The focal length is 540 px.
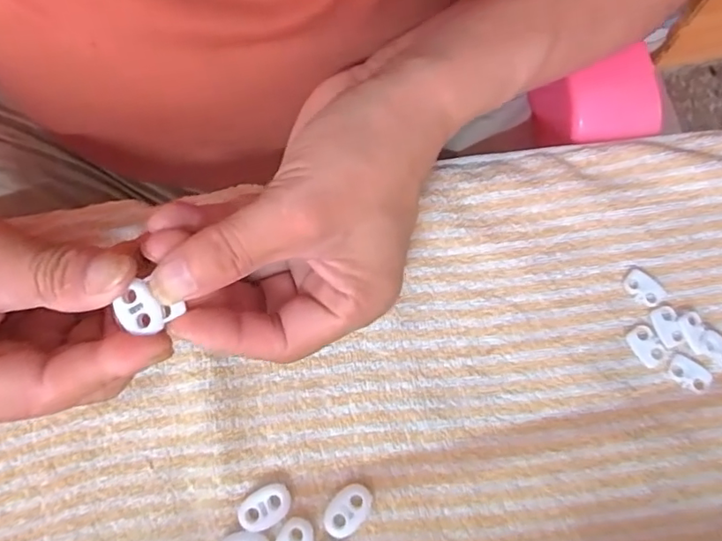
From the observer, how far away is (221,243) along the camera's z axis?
0.642ft

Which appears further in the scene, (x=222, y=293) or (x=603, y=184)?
(x=603, y=184)

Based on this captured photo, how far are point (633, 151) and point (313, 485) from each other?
220 millimetres

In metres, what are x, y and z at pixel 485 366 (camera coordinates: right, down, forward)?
(0.057, 0.044, 0.250)

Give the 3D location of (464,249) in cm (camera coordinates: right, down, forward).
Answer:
(5.1, -1.1, 26.1)

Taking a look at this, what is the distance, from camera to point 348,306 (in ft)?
0.699

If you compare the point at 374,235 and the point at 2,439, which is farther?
the point at 2,439

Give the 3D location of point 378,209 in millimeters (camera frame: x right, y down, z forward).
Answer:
(7, -23, 199)

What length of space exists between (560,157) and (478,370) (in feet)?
0.375

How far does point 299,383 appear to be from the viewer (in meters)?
0.254

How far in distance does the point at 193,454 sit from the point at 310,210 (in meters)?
0.130

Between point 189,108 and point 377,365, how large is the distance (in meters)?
0.148

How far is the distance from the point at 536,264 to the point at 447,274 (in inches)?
1.69

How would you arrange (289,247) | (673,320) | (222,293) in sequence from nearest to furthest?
1. (289,247)
2. (222,293)
3. (673,320)

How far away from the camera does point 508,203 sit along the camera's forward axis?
0.264 metres

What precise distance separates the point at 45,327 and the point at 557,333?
0.221m

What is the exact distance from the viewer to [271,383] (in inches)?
10.03

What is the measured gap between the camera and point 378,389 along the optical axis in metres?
0.251

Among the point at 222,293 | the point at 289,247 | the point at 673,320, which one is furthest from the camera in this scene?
the point at 673,320

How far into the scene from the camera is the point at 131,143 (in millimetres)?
268

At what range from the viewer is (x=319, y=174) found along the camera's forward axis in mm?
184

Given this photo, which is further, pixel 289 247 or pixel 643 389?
pixel 643 389

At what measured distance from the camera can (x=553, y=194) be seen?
0.262 metres
